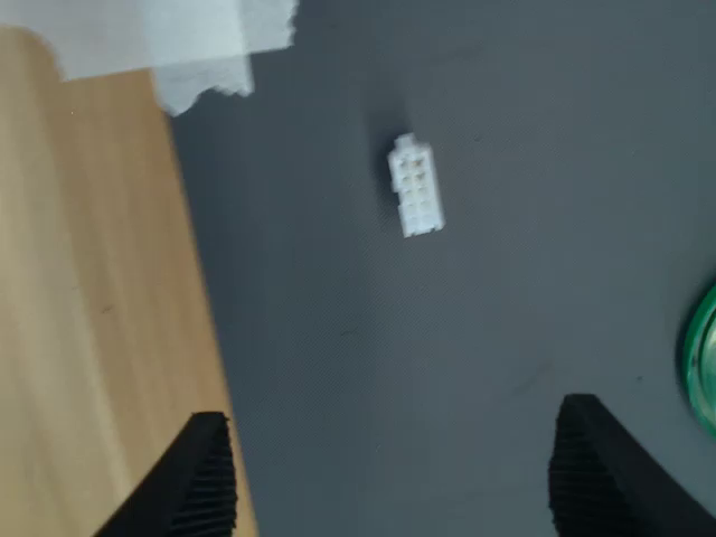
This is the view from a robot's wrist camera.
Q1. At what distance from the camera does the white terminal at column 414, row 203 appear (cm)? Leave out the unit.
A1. 20.7

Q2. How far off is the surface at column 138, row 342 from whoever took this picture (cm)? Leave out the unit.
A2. 24.3

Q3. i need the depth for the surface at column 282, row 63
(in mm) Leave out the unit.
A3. 216

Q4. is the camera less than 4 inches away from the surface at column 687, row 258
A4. no

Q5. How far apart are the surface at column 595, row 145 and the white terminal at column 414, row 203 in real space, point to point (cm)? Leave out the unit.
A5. 6.7

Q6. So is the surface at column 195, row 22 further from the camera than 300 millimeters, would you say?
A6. no

